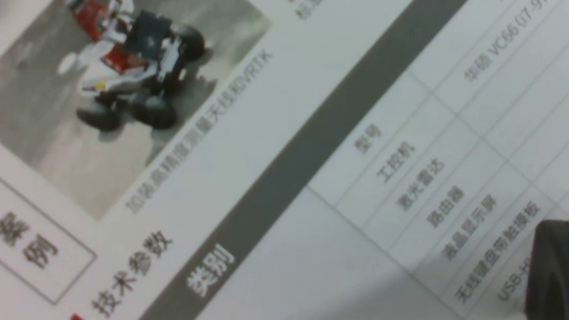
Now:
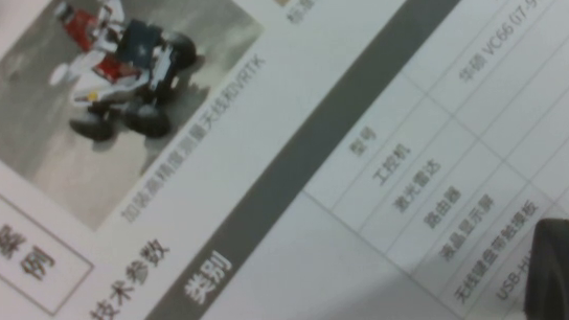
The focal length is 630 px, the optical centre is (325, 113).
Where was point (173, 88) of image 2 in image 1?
[180, 80]
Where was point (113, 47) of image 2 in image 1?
[122, 38]
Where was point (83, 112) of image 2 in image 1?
[90, 102]
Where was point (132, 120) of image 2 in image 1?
[139, 111]
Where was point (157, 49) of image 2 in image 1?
[166, 41]
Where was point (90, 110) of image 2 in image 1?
[97, 100]
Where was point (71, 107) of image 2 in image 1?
[79, 96]
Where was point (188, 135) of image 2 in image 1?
[194, 127]
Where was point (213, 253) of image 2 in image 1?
[216, 246]
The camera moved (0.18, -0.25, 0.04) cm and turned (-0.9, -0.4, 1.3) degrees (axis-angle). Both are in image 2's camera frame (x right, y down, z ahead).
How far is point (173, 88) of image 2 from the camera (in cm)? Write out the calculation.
Same point in image 1: (180, 80)
Lens distortion: small
Corrected for the turn = (180, 80) rotated by (0.9, 0.4, -1.3) degrees = (184, 73)
Disparity in y = 73 - 88 = -15 px
Pixels from centre = 73 - 113 = -40 px
Depth = (focal length × move down - pixels from centre × move ahead) / disparity = (630 × (-0.25) - (-40) × 0.04) / (-15) = (-157.5 - (-1.6)) / (-15) = -155.9 / (-15) = 10.4 cm
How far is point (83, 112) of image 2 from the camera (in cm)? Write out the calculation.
Same point in image 1: (90, 102)
Lens distortion: small
Corrected for the turn = (90, 102) rotated by (0.9, 0.4, -1.3) degrees = (95, 97)
Disparity in y = 97 - 112 = -15 px
Pixels from centre = 97 - 113 = -16 px
Depth = (focal length × move down - pixels from centre × move ahead) / disparity = (630 × (-0.25) - (-16) × 0.04) / (-15) = (-157.5 - (-0.64)) / (-15) = -156.86 / (-15) = 10.5 cm
